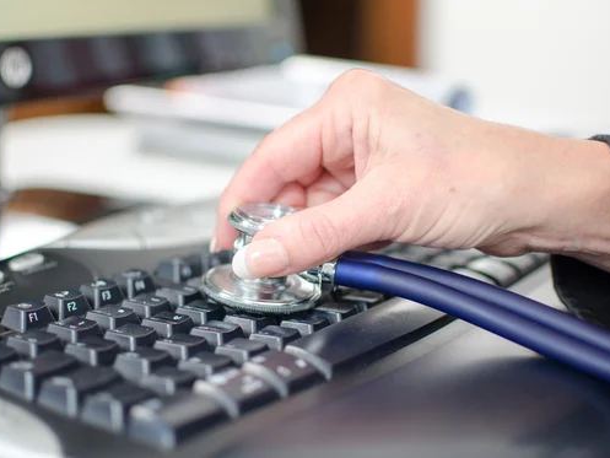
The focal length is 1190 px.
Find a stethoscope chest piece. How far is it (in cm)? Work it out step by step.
Position in the image: (259, 287)
Edge pixels: (236, 209), (275, 313)
Size in pixels = √((275 − 236)² + (313 − 209)²) = 111 px
True size ≈ 4.4 cm
Depth = focal length × true size / size in pixels = 1190 × 4.4 / 111 = 47.2 cm
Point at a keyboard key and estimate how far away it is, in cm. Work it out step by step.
Position in the image: (367, 337)
Edge pixels: (285, 351), (441, 312)
Size in pixels = √((441 − 285)² + (351 − 312)²) = 161 px
True size ≈ 5.9 cm
Depth = focal length × true size / size in pixels = 1190 × 5.9 / 161 = 43.6 cm
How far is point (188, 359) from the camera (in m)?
0.408
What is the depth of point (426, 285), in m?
0.441
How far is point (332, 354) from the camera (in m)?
0.418
